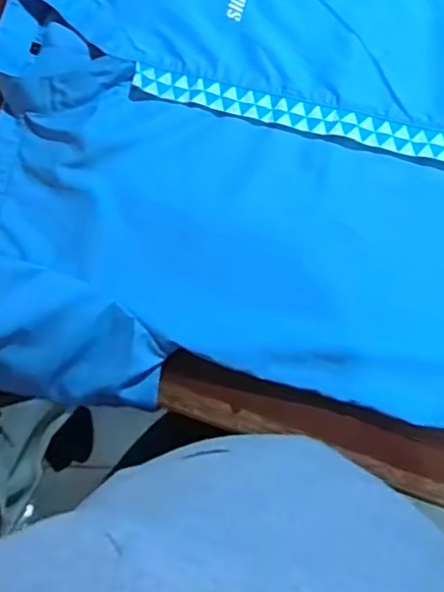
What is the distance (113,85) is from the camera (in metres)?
0.591

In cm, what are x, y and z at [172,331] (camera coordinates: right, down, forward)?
(-4.0, 2.4, 56.3)

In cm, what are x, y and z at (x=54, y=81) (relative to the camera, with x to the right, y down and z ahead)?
(-16.6, -21.5, 58.4)

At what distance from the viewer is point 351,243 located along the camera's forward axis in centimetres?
55.1

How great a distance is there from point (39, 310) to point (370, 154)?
0.334 m

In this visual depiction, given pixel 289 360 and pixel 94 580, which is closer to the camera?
pixel 94 580

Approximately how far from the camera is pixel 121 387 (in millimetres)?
576

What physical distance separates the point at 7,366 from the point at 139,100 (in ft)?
0.881

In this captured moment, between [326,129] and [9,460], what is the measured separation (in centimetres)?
97.8

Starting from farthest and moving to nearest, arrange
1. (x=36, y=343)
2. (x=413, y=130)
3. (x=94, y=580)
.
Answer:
(x=36, y=343)
(x=413, y=130)
(x=94, y=580)

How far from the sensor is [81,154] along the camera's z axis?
1.934ft

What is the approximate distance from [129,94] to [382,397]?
14.78 inches

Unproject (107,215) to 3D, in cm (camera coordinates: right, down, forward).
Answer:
(-10.8, -8.3, 59.0)

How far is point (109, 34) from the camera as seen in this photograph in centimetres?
59.8

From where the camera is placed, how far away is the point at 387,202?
54.5 centimetres

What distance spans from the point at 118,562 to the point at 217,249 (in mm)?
351

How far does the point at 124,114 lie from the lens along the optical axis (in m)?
0.585

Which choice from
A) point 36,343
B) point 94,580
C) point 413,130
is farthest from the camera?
point 36,343

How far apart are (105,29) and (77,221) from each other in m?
0.203

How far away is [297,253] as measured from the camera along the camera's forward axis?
559mm

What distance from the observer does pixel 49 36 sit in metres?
0.622

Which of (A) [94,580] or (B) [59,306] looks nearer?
(A) [94,580]

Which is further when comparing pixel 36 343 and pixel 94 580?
pixel 36 343
